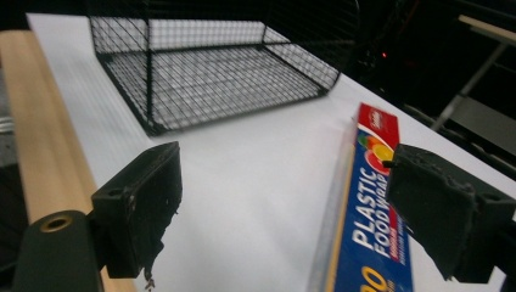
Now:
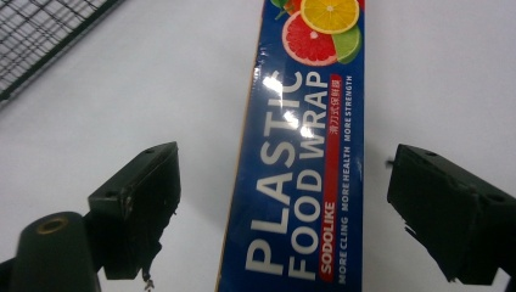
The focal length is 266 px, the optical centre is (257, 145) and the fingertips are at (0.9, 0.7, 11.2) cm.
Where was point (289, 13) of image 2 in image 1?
[366, 148]
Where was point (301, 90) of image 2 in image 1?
[375, 180]
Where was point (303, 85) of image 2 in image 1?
[376, 178]
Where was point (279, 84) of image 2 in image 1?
[365, 173]
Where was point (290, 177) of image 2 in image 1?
[373, 211]
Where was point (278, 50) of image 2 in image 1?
[363, 162]
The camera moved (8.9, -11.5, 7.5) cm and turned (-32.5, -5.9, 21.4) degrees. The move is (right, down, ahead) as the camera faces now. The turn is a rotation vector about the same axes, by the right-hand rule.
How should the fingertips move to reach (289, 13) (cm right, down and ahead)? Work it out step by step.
In image 1: (366, 148)
Lens distortion: small
Without the rotation = (366, 148) rotated by (32.5, 5.9, -21.4) degrees = (388, -86)
Disparity in x = 388 - 289 = 99 px
Pixels from centre = 388 - 257 = 131 px
Depth = (focal length * move right - pixels from centre * move ahead) / disparity = (266 * 8.9 - 131 * 7.5) / 99 = (2367.4 - 982.5) / 99 = 1384.9 / 99 = 14.0 cm
Right of the camera = (x - centre x) * depth / focal length = (289 - 257) * 14.0 / 266 = 1.7 cm
Down from the camera = (y - centre y) * depth / focal length = (13 - 145) * 14.0 / 266 = -6.9 cm
From the fingertips = (right, down, depth) - fingertips = (1.7, -6.9, 14.0) - (0.9, 0.7, 11.2) = (0.8, -7.6, 2.8) cm
Between the fingers? no
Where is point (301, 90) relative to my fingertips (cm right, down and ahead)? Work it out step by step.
In image 1: (375, 180)
Lens distortion: small
Without the rotation = (375, 180) rotated by (32.5, 5.9, -21.4) degrees = (404, -43)
Disparity in y = -43 - 90 = -133 px
Pixels from centre = -43 - 145 = -188 px
Depth = (focal length * move down - pixels from centre * move ahead) / disparity = (266 * (-11.5) - (-188) * 7.5) / (-133) = (-3059 - (-1410)) / (-133) = -1649 / (-133) = 12.4 cm
Right of the camera = (x - centre x) * depth / focal length = (301 - 257) * 12.4 / 266 = 2.1 cm
Down from the camera = (y - centre y) * depth / focal length = (90 - 145) * 12.4 / 266 = -2.6 cm
From the fingertips = (right, down, depth) - fingertips = (2.1, -2.6, 12.4) - (0.9, 0.7, 11.2) = (1.2, -3.3, 1.2) cm
Between the fingers? no
